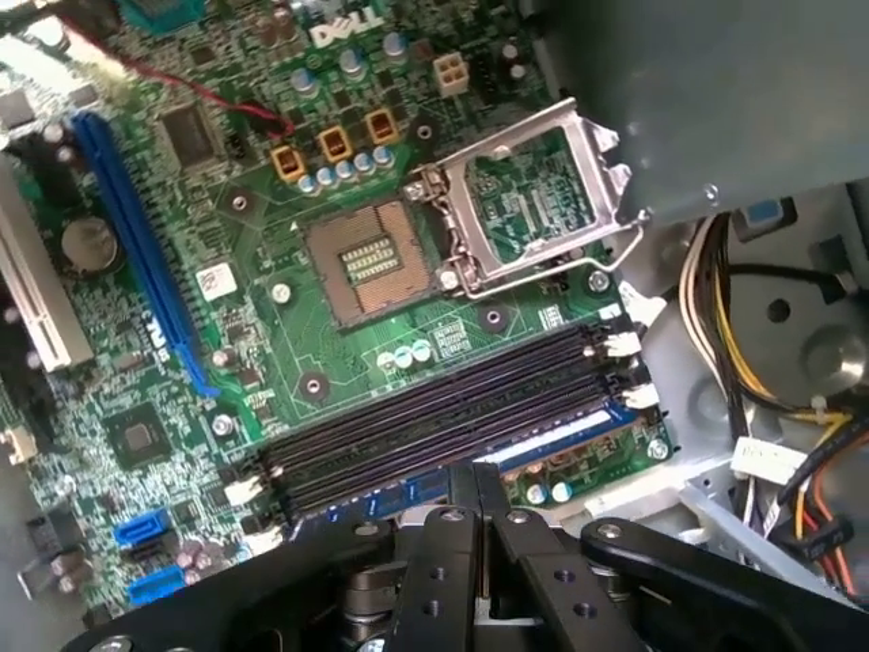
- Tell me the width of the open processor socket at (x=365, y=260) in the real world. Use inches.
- Just about 1.5 in.
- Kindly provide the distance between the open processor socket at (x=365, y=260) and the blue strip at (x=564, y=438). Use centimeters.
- The distance is about 9.7 cm.
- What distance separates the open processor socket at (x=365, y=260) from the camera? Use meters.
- Somewhere near 0.204 m.
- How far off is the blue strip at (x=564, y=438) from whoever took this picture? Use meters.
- It's 0.184 m away.
